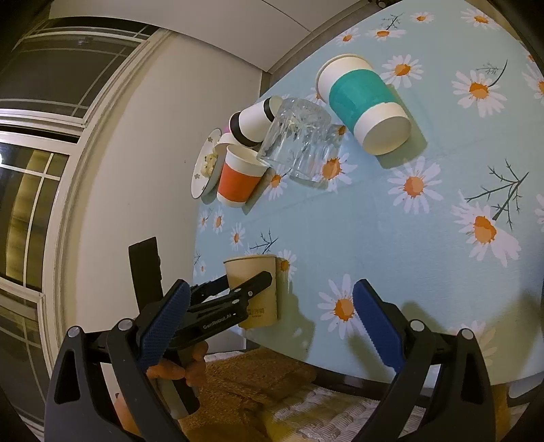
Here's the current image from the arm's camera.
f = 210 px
open gripper how much for the orange-sleeved cup at pixel 244,171, in centimetres? Approx. 6.2 centimetres
How far from the camera would you say the teal-sleeved cup at pixel 348,83 is, in centimetres? Approx. 14.7 centimetres
From this vantage point, how far off is the orange-sleeved cup at pixel 244,171, in centimetres? Approx. 31.1 centimetres
What length does the orange-sleeved cup at pixel 244,171 have, in centimetres? Approx. 10.5 centimetres
